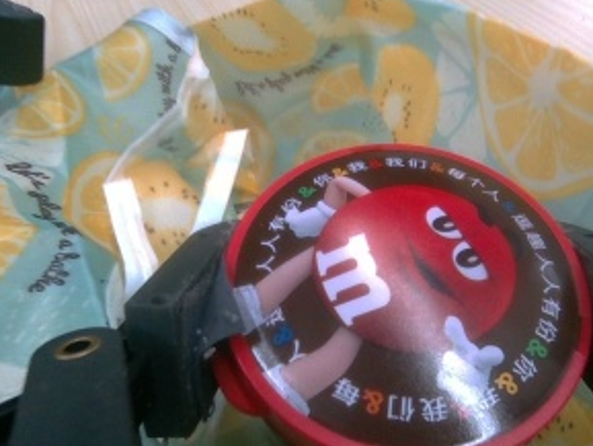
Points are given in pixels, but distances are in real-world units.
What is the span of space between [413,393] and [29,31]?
12.6 centimetres

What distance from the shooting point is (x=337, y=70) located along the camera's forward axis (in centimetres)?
16.2

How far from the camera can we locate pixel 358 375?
6.8cm

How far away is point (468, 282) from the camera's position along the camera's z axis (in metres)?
0.076

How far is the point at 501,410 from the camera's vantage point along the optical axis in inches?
2.51

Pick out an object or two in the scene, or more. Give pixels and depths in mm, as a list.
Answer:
- red-lidded jar [409, 301]: 73 mm

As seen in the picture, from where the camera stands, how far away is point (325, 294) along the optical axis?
7.6 cm

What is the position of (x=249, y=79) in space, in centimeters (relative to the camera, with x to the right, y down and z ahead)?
(-1.8, -5.7, 18.0)

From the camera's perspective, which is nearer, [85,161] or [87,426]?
[87,426]

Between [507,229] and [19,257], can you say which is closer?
[507,229]

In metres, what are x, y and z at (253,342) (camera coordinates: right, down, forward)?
(-0.007, 0.019, 0.073)

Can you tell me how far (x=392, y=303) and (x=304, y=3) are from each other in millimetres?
107

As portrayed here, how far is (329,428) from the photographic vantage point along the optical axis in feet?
0.210

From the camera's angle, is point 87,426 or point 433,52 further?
point 433,52

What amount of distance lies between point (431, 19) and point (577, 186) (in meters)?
0.060

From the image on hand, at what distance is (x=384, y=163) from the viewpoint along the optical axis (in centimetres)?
9.2

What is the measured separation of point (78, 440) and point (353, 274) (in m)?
0.045

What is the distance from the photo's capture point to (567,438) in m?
0.120
